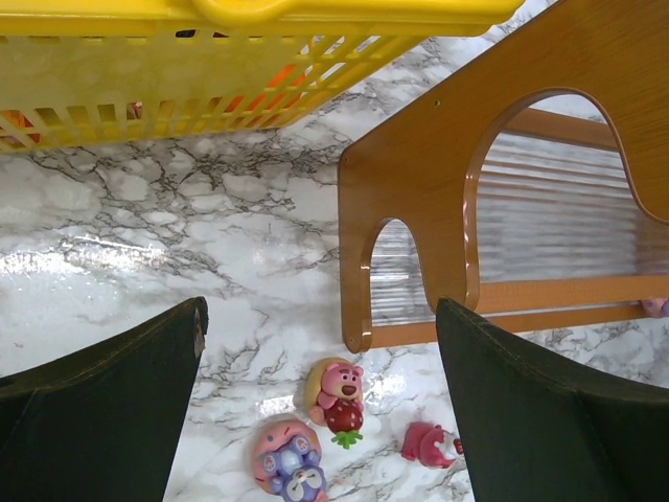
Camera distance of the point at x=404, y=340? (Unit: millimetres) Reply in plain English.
In camera coordinates, the point at x=404, y=340 has a depth of 397 mm.
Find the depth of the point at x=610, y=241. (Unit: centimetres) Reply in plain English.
The camera sees the point at x=610, y=241 at a depth of 57.1 cm.
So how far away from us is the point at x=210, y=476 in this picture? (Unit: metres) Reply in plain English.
The point at x=210, y=476 sits 0.339 m from the camera.
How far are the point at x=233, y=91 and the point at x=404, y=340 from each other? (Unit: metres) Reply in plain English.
From the point at x=233, y=91 to the point at x=404, y=340 it is 0.267 m.
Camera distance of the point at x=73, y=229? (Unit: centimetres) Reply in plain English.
From where the picture was taken, the point at x=73, y=229 is about 31.0 cm away.
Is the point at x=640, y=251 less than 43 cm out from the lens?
nope
